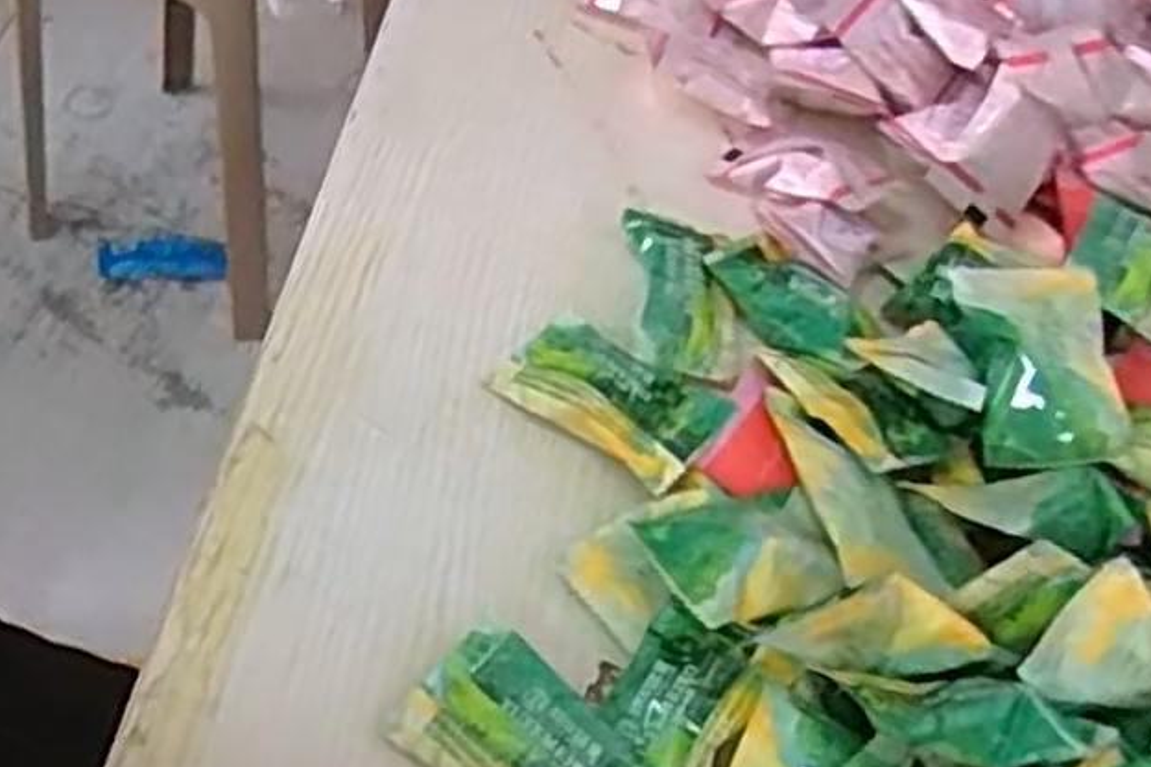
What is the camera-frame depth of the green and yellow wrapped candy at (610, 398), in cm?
39.5
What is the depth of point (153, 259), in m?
1.319
